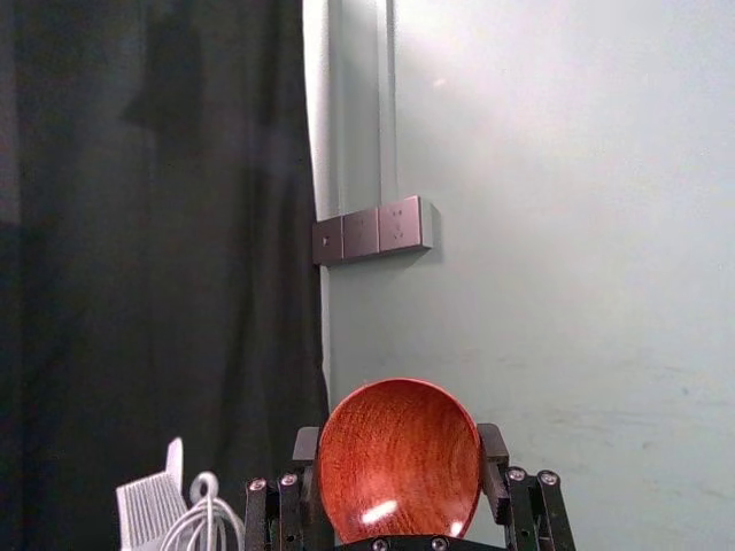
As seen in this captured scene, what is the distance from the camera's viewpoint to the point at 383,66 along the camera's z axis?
0.876m

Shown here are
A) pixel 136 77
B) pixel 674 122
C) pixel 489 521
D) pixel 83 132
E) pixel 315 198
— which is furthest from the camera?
pixel 315 198

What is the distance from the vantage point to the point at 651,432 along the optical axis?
564 mm

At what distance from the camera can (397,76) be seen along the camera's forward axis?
858mm

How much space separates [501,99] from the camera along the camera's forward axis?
0.722 m

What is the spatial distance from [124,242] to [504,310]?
63.9cm

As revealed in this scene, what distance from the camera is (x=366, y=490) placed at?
157 mm

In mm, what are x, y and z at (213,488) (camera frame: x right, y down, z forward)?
(-92, 126, 268)

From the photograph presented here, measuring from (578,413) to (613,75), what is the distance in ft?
1.546

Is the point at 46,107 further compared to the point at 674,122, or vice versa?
the point at 46,107

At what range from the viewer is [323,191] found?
0.939 metres

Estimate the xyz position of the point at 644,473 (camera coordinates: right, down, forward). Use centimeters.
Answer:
(35.2, 25.0, 56.7)

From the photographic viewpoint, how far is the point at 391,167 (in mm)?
853

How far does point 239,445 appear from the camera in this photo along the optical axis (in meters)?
0.842

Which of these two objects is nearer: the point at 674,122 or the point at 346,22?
the point at 674,122

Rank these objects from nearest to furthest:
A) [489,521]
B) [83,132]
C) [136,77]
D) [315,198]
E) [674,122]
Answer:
[674,122]
[489,521]
[83,132]
[136,77]
[315,198]

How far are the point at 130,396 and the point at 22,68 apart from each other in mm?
547

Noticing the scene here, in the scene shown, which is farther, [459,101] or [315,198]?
[315,198]

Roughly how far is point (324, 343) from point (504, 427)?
38.7 centimetres

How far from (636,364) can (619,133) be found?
0.310 meters

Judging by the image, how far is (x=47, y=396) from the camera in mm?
687

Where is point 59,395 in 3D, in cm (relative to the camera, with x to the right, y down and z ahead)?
(-47.8, 18.5, 69.6)

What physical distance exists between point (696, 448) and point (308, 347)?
2.052ft
